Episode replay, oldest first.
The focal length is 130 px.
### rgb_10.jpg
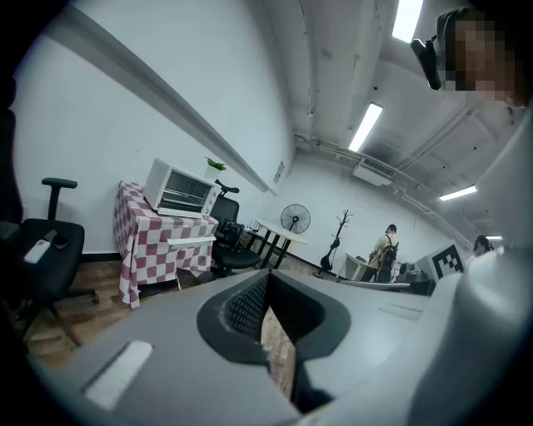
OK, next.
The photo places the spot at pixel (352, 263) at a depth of 8.3 feet.
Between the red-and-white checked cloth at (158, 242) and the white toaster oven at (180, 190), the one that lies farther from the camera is the white toaster oven.
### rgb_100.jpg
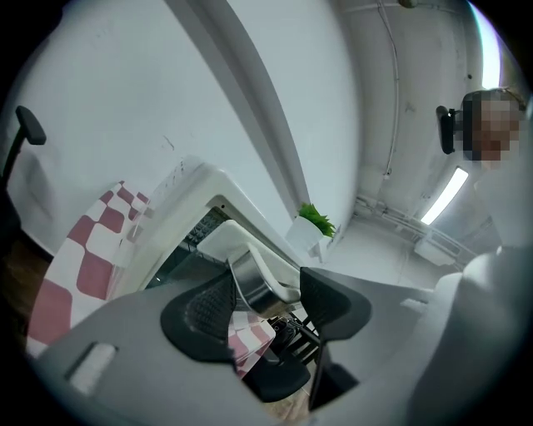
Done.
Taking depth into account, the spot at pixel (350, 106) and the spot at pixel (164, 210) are 5.4 feet apart.
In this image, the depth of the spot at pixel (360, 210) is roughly 8.6 feet.
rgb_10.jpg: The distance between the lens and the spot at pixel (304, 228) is 10.1 feet.
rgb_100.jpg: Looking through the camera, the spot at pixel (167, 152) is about 1.4 feet away.
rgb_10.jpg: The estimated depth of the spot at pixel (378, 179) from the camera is 8.0 feet.
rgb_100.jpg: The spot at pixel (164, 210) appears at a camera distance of 0.3 feet.
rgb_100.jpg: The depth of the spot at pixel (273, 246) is 0.5 feet.
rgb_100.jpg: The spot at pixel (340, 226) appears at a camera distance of 7.5 feet.
